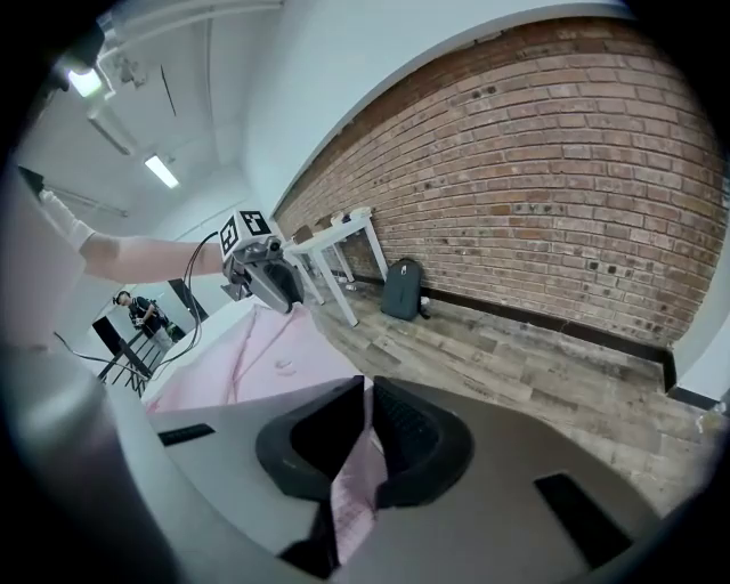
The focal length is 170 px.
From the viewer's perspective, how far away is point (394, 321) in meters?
1.34

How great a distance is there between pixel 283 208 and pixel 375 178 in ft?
7.93

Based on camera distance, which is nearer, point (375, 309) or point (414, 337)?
point (414, 337)

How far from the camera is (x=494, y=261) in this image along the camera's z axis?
819 mm

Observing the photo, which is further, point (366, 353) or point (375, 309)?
point (375, 309)

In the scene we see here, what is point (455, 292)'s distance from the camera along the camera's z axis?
3.816ft

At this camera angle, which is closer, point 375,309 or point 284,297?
point 284,297

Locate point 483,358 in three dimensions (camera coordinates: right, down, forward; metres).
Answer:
(0.617, 0.345, 0.803)

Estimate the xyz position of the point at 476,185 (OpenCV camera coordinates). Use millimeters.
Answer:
(514, -528, 664)

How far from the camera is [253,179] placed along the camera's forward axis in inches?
104.06

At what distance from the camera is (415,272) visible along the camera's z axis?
1245 mm

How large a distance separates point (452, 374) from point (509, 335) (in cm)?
41.7

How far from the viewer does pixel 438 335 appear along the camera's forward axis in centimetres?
105.4

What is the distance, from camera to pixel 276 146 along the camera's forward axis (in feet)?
4.68

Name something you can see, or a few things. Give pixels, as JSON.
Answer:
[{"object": "brick wall", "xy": [548, 184]}, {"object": "pink garment", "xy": [356, 485]}]

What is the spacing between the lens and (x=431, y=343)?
1.02 m

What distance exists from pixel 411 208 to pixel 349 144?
0.67 meters

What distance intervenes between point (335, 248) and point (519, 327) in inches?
74.06
